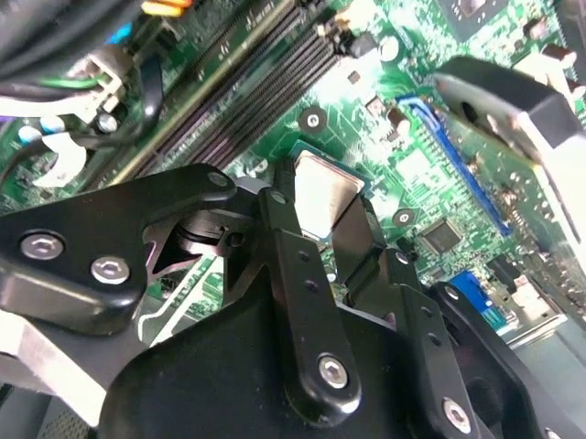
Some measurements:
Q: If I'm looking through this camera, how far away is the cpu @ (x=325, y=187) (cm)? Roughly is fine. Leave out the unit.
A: 15
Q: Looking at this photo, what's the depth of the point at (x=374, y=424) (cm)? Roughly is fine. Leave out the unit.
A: 7
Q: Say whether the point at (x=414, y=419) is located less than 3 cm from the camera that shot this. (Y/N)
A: N
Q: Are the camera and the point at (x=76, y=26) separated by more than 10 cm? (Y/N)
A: N
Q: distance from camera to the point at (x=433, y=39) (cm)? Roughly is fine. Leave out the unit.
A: 14
